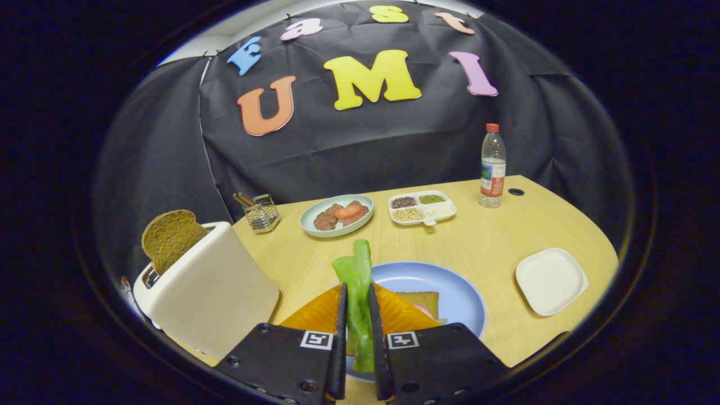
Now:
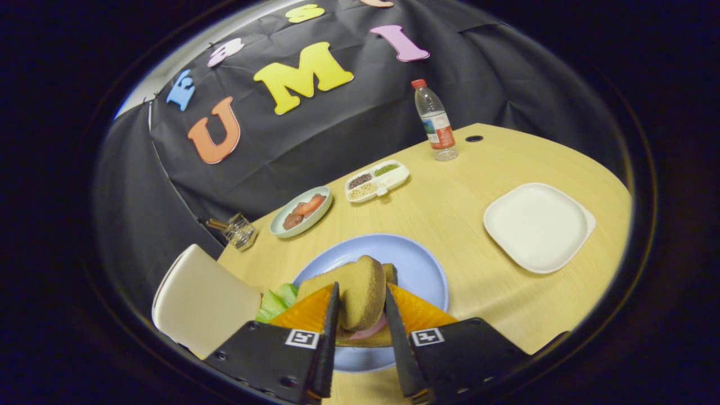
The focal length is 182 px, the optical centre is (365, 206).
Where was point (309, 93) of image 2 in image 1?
[374, 98]
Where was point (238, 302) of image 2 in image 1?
[256, 300]
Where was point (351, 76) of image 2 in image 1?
[419, 94]
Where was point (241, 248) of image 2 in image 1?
[258, 230]
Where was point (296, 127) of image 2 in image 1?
[349, 127]
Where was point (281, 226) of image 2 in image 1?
[312, 223]
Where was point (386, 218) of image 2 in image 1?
[429, 248]
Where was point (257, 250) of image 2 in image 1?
[278, 238]
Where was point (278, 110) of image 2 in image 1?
[337, 104]
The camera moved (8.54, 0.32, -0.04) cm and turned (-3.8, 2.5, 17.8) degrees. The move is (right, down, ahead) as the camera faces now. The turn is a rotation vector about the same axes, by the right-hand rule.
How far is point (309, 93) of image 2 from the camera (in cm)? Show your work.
Match in image 1: (374, 98)
Lens distortion: too large to triangulate
Estimated depth ≈ 56.5 cm
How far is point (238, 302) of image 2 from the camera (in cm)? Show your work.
Match in image 1: (256, 300)
Lens distortion: too large to triangulate
Estimated depth ≈ 17.7 cm
